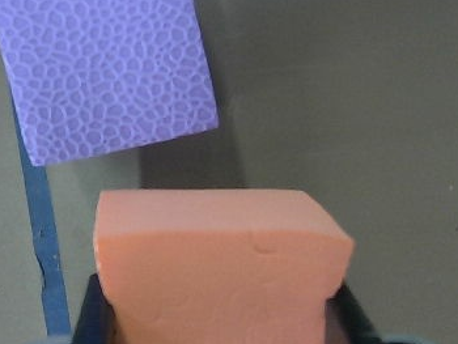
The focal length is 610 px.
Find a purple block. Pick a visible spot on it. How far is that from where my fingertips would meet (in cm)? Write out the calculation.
Where the fingertips would meet: pixel (216, 306), depth: about 15.9 cm
Purple block: pixel (97, 28), depth: about 17.8 cm
Ahead = object depth - fingertip depth = 17.8 - 15.9 = 1.9 cm
Right of the fingertips: about -3.3 cm
Down from the fingertips: about -7.7 cm
Straight-line distance = sqrt(ahead^2 + right^2 + down^2) = sqrt(1.9^2 + (-3.3)^2 + (-7.7)^2) = 8.6 cm
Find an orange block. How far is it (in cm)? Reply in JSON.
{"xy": [219, 277], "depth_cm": 13.8}
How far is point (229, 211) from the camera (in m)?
0.150
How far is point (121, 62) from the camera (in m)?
0.180
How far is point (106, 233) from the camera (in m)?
0.137
